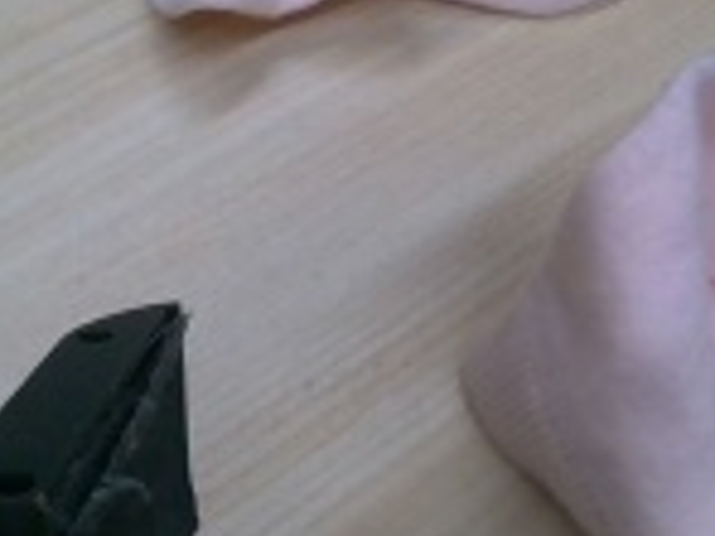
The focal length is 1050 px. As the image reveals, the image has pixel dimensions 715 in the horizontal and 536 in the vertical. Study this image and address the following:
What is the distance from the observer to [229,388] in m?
0.150

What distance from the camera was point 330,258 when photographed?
163mm

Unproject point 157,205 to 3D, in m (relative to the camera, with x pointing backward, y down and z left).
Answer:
(-0.163, -0.009, 0.031)

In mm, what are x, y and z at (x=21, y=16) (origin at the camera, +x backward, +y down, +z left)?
(-177, -41, 55)

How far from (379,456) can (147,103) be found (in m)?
0.069

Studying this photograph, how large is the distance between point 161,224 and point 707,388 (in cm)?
8.3

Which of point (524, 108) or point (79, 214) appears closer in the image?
point (79, 214)

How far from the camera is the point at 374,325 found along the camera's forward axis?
0.520ft

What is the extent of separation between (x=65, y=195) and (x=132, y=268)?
0.016 meters

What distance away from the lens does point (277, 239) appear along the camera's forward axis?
16.3 centimetres

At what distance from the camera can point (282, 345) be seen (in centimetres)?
15.4

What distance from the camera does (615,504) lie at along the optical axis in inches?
5.27

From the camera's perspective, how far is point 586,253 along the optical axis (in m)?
0.127

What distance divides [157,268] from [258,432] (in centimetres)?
3.0

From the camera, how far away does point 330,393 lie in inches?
5.97

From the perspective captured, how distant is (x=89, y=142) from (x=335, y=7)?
52 mm

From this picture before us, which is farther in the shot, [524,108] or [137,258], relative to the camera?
[524,108]

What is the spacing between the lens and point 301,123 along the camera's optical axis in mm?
175

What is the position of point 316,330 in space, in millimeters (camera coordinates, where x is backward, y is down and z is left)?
(-156, 9, 6)
